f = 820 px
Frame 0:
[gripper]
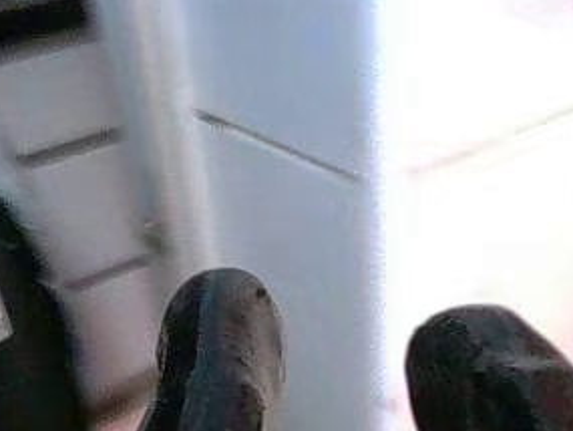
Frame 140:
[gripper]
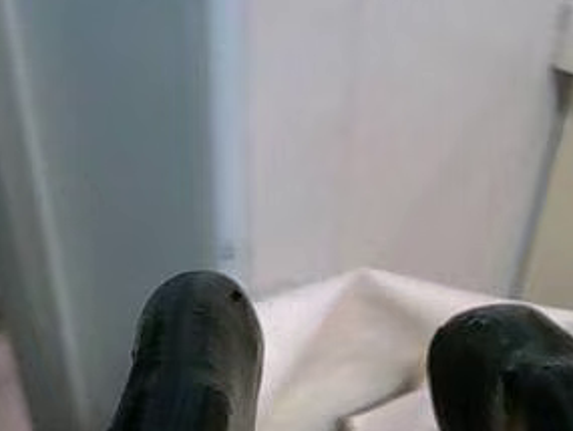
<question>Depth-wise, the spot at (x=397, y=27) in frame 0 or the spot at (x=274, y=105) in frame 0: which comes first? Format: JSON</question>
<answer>{"estimate": "spot at (x=397, y=27) in frame 0"}</answer>
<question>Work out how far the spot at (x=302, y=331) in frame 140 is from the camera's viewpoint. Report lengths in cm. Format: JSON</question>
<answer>{"estimate_cm": 29.4}</answer>
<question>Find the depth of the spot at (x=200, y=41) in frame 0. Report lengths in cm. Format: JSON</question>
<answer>{"estimate_cm": 36.4}</answer>
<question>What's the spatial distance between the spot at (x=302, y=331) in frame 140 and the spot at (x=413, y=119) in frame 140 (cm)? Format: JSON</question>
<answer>{"estimate_cm": 10.7}</answer>
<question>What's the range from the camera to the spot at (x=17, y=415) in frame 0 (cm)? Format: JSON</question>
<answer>{"estimate_cm": 47.2}</answer>
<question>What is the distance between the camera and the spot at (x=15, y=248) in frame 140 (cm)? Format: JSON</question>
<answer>{"estimate_cm": 41.9}</answer>
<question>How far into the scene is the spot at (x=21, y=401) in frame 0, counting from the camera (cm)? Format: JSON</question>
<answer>{"estimate_cm": 47.1}</answer>
